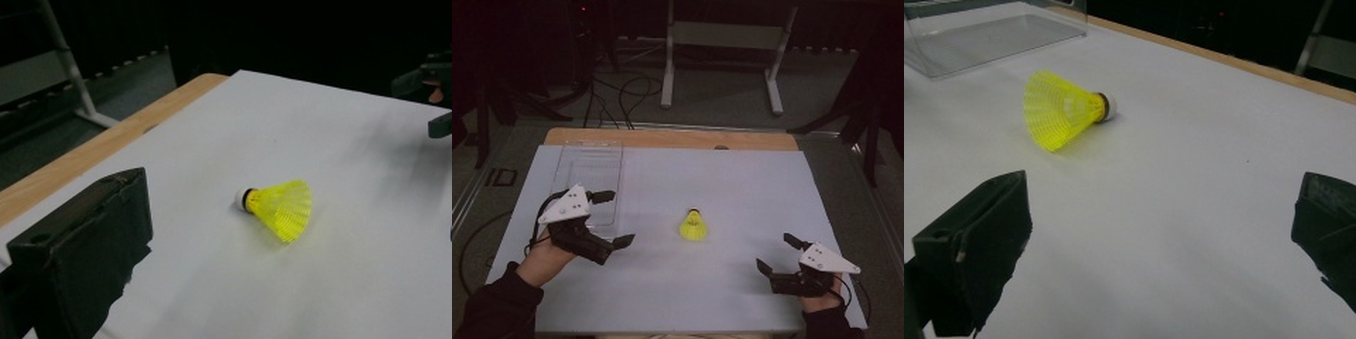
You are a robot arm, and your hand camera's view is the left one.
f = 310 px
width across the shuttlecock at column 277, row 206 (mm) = 62
